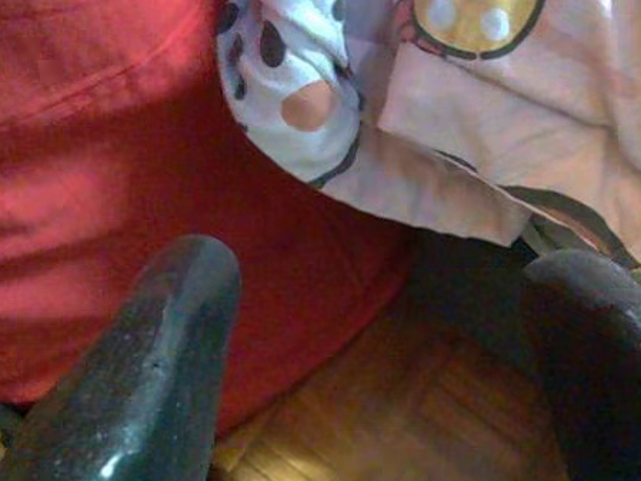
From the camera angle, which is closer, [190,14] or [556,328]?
[556,328]

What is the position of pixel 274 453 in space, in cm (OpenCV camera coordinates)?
(-4.7, 21.9, 59.0)

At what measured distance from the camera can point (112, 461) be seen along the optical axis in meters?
0.056

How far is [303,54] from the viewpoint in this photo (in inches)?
10.45

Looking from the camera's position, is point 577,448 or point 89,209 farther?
point 89,209

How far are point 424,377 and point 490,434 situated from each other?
87 millimetres

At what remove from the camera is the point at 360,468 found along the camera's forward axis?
22.79 inches

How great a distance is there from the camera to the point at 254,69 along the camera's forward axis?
270 mm

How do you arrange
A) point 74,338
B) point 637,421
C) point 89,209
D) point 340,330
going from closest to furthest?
point 637,421 → point 89,209 → point 74,338 → point 340,330

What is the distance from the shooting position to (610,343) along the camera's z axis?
0.236 feet

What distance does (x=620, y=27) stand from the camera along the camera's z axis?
233mm

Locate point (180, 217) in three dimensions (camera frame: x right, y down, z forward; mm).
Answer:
(-83, -13, 341)

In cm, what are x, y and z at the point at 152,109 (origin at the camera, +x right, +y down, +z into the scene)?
(-7.9, -6.1, 27.0)

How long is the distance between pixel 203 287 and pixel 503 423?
1.884 feet

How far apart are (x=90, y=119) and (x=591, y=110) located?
21.5 cm

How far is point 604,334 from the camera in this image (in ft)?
0.240

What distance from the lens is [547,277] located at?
3.64 inches

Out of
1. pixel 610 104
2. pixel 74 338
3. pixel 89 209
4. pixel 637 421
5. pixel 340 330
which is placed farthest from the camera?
pixel 340 330

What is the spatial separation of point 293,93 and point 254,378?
338mm

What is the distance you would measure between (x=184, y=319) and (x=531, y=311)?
60 mm

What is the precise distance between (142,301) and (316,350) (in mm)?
514

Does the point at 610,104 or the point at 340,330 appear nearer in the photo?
the point at 610,104

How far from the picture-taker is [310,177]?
1.004 feet
